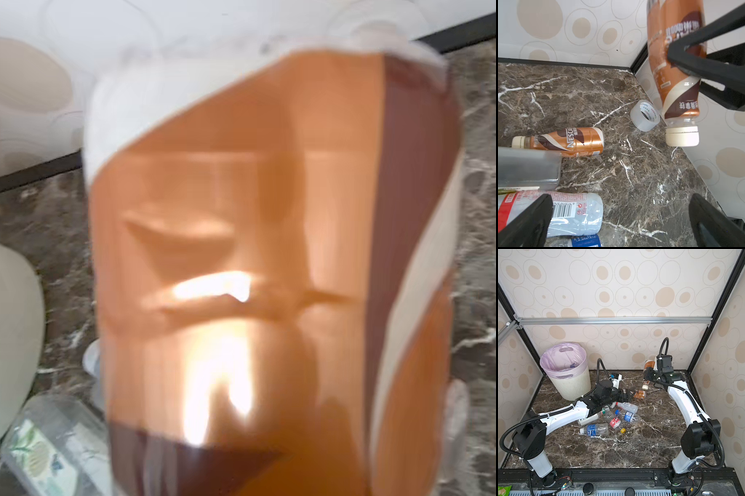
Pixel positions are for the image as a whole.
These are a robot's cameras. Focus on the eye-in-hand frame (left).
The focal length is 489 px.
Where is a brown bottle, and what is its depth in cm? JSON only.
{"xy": [278, 330], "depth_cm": 5.3}
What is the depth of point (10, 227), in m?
0.570
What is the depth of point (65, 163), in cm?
57.6
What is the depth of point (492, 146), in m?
0.359
